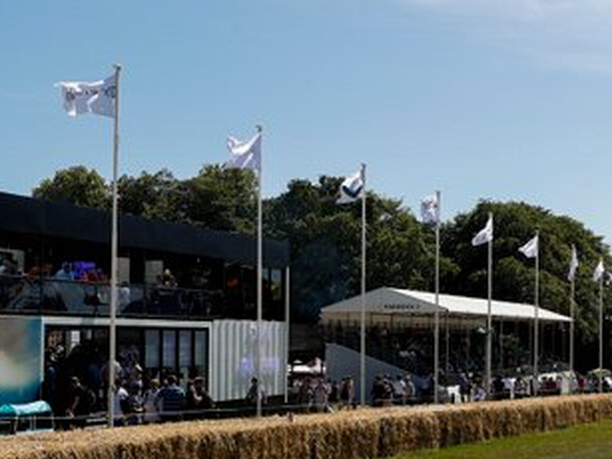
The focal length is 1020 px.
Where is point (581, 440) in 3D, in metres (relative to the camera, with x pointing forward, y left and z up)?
(32.55, -9.06, -6.94)

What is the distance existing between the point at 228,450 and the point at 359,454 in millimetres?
5537

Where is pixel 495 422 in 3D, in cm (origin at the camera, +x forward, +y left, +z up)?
(3276, -620, -632)

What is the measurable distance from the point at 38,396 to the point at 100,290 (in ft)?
12.8

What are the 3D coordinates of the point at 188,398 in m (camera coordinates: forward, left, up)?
(29.88, 3.33, -4.88)

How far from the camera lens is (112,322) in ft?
79.9

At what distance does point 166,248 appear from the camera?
33948 mm

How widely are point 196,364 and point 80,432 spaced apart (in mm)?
13959

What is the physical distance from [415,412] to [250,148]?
870cm

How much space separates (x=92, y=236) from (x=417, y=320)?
83.2 ft

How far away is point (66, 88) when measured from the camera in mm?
24507

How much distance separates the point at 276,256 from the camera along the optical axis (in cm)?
3908

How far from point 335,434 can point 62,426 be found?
711 centimetres

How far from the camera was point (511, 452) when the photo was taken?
92.6 ft

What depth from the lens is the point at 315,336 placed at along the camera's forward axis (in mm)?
74797

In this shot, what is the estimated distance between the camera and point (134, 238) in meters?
32.6

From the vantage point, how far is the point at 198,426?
21252 mm

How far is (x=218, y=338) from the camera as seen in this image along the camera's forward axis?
110 feet
